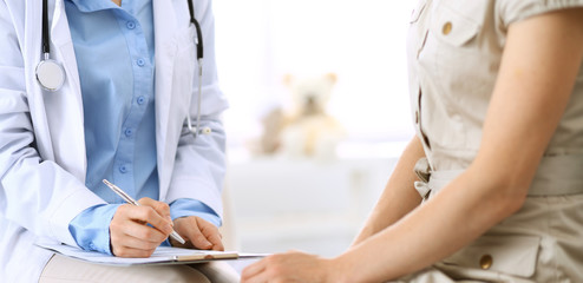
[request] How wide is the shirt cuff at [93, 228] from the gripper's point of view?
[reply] 7 cm
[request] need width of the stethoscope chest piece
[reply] 5 cm
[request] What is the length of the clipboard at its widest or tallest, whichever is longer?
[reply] 29 cm
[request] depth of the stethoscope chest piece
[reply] 150 cm
